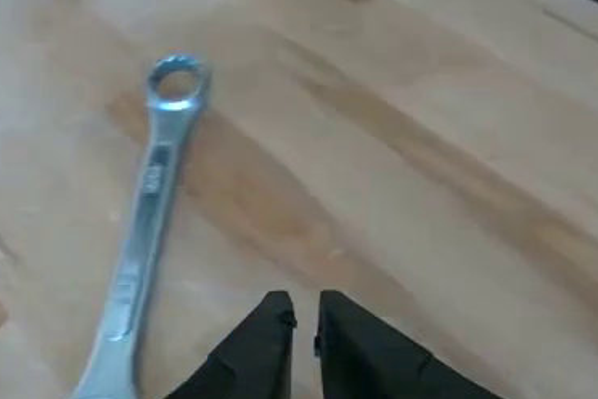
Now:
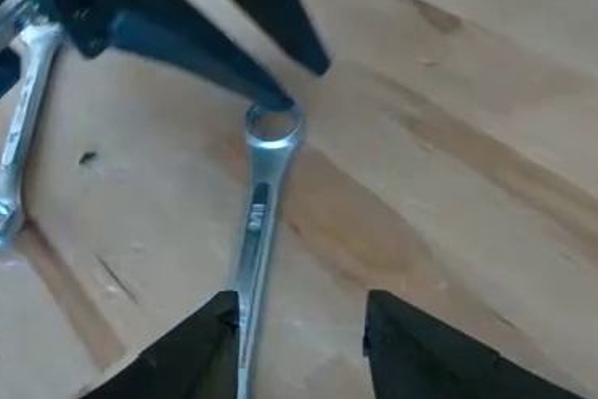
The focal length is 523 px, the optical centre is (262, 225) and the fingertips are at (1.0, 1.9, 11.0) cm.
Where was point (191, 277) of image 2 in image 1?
[80, 241]
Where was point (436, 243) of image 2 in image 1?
[334, 210]
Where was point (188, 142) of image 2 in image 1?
[86, 102]
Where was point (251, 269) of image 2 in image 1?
[146, 233]
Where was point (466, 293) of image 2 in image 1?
[361, 258]
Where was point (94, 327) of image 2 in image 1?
out of view
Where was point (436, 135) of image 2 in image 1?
[341, 103]
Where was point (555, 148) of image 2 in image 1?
[453, 120]
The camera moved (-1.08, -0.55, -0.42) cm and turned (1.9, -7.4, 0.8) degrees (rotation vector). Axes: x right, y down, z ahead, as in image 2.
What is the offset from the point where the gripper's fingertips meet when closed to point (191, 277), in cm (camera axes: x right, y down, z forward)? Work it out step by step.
Same point in image 1: (80, 241)
Lens distortion: small
With the camera's turn undone = (80, 241) rotated by (-1.9, 7.4, -0.8) degrees = (153, 260)
Disparity in x = 153 - 191 = -38 px
Pixels from centre = 153 - 262 = -109 px
Depth = (focal length * move right - pixels from centre * move ahead) / disparity = (523 * (-1.08) - (-109) * (-0.42)) / (-38) = (-564.84 - 45.78) / (-38) = -610.62 / (-38) = 16.1 cm
Right of the camera = (x - centre x) * depth / focal length = (191 - 262) * 16.1 / 523 = -2.2 cm
Down from the camera = (y - centre y) * depth / focal length = (277 - 225) * 16.1 / 523 = 1.6 cm
From the fingertips = (right, down, depth) - fingertips = (-2.2, 1.6, 16.1) - (1.0, 1.9, 11.0) = (-3.2, -0.3, 5.1) cm
Between the fingers? no
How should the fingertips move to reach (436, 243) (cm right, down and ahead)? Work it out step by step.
Same point in image 1: (334, 210)
Lens distortion: small
With the camera's turn undone = (334, 210) rotated by (-1.9, 7.4, -0.8) degrees = (404, 226)
Disparity in x = 404 - 436 = -32 px
Pixels from centre = 404 - 262 = 142 px
Depth = (focal length * move right - pixels from centre * move ahead) / disparity = (523 * (-1.08) - 142 * (-0.42)) / (-32) = (-564.84 - (-59.64)) / (-32) = -505.2 / (-32) = 15.8 cm
Right of the camera = (x - centre x) * depth / focal length = (436 - 262) * 15.8 / 523 = 5.3 cm
Down from the camera = (y - centre y) * depth / focal length = (243 - 225) * 15.8 / 523 = 0.5 cm
From the fingertips = (right, down, depth) - fingertips = (5.3, 0.5, 15.8) - (1.0, 1.9, 11.0) = (4.3, -1.4, 4.8) cm
Between the fingers? no
